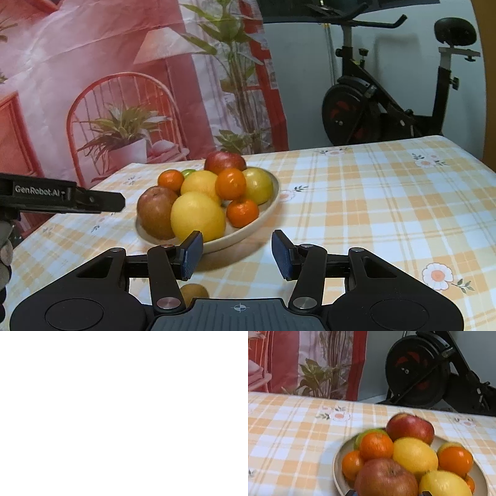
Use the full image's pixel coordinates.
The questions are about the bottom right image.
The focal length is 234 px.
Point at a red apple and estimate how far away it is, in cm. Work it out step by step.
Position in the image: (410, 429)
Endpoints: (386, 426), (434, 430)
Apparent size = √((434 − 386)² + (430 − 426)²) = 48 px
Real size ≈ 6.6 cm
Depth = focal length × real size ÷ apparent size = 234 × 6.6 ÷ 48 = 32.2 cm
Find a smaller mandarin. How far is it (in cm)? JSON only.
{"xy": [352, 463], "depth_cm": 26.1}
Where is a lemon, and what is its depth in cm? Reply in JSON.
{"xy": [445, 488], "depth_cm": 21.9}
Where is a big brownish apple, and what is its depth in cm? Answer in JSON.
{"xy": [386, 488], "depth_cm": 21.2}
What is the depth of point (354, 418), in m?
0.423
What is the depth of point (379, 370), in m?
1.611
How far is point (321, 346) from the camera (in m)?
0.787
